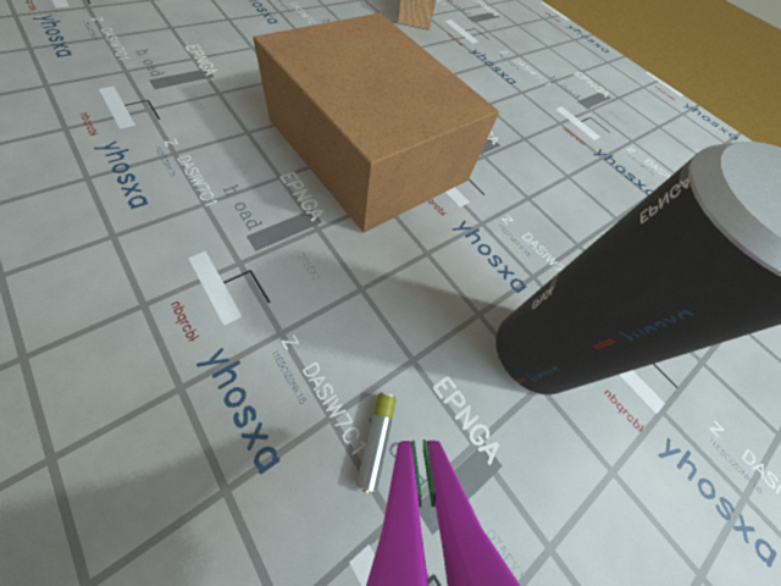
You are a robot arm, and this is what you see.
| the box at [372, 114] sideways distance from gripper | left: 2 centimeters |
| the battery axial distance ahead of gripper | 3 centimeters |
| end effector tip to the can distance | 10 centimeters |
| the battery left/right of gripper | left |
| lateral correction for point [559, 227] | right |
